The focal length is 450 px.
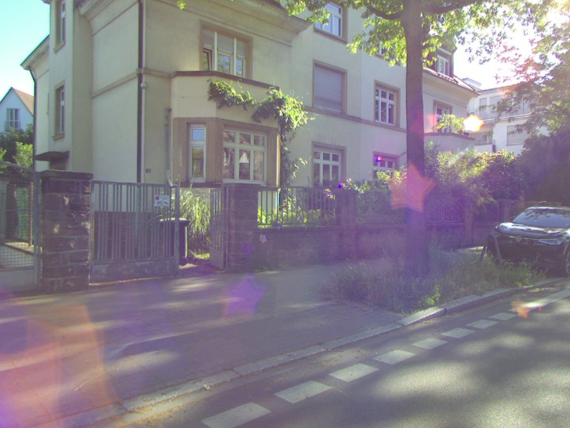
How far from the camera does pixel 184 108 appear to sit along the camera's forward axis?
13.4m

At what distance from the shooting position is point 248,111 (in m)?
14.1

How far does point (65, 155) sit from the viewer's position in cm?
1633

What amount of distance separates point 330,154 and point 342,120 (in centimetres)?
148

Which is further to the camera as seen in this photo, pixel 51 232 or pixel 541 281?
pixel 541 281

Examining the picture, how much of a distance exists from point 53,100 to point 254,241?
490 inches

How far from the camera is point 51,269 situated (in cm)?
694

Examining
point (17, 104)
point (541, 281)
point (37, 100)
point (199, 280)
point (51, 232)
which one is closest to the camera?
point (51, 232)

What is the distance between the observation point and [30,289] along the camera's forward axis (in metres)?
7.01

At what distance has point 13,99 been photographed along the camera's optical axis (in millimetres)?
53691

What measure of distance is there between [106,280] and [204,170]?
593cm

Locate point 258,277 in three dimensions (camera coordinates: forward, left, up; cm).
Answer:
(849, 50, -116)

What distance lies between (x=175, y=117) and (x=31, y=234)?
19.9ft

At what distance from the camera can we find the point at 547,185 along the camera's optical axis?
26.0 metres

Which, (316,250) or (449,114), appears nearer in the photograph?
(316,250)

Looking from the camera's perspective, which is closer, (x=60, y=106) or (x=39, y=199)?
(x=39, y=199)

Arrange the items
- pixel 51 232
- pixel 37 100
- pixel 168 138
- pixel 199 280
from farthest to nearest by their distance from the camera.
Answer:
pixel 37 100
pixel 168 138
pixel 199 280
pixel 51 232

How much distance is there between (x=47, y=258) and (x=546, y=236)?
10.4 metres

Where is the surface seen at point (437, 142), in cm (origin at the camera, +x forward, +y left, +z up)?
(2282, -780, 354)

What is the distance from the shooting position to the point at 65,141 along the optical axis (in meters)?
16.4

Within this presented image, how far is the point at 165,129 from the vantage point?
13.6m

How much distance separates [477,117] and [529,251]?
112 feet

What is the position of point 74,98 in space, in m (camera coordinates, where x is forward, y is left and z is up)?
(15.96, 7.41, 3.89)
